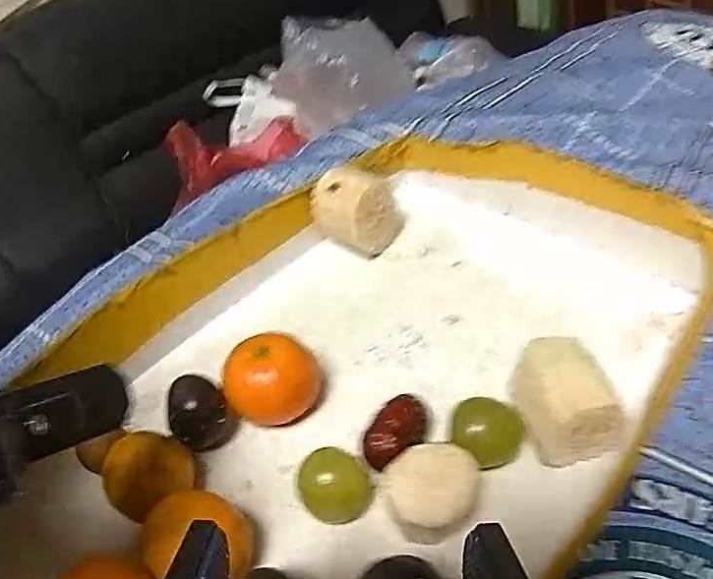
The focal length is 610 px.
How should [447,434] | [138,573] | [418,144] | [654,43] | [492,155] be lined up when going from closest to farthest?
[138,573], [447,434], [492,155], [418,144], [654,43]

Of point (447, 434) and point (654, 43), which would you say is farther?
point (654, 43)

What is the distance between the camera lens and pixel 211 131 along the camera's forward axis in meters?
0.975

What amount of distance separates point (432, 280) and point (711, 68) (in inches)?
16.00

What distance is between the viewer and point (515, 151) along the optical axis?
0.929 ft

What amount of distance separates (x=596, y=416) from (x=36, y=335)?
0.260 m

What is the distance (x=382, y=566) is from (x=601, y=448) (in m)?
0.088

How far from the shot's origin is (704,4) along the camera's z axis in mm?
940

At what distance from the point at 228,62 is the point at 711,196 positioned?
89.2 centimetres

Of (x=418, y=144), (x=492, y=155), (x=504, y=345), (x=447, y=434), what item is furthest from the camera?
(x=418, y=144)

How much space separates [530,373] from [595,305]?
0.252 ft

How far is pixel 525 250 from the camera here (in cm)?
28.6

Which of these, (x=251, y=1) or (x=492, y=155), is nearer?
(x=492, y=155)

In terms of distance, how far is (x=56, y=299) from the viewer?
0.824 meters

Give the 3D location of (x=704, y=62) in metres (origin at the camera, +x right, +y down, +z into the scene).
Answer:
(0.324, -0.226, 0.473)

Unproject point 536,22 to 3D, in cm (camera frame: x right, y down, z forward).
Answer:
(47.9, -73.3, 146.7)

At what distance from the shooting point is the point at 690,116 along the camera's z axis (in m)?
0.380

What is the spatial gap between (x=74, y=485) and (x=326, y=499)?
10.7 centimetres

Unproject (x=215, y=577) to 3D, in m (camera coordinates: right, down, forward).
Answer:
(-0.025, 0.051, 0.097)

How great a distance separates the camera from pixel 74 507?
0.659 feet

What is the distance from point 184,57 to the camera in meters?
0.952

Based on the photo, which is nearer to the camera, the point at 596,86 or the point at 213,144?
the point at 596,86

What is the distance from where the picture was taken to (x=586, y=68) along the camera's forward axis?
1.505 ft
